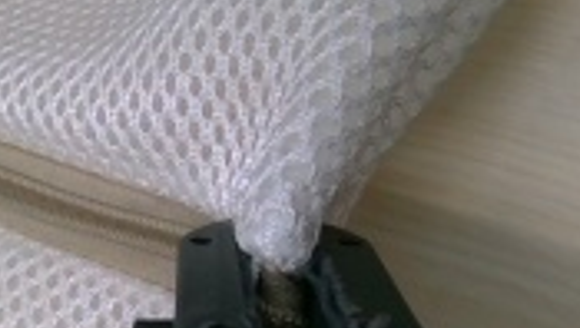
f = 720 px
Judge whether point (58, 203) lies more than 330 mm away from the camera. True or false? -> false
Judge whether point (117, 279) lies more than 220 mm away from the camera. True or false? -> false
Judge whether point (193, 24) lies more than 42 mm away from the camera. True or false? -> true
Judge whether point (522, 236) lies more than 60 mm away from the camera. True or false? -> true
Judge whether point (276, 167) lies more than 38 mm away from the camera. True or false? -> true
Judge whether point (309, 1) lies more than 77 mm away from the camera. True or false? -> true
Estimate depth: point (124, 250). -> Maybe 127 mm.
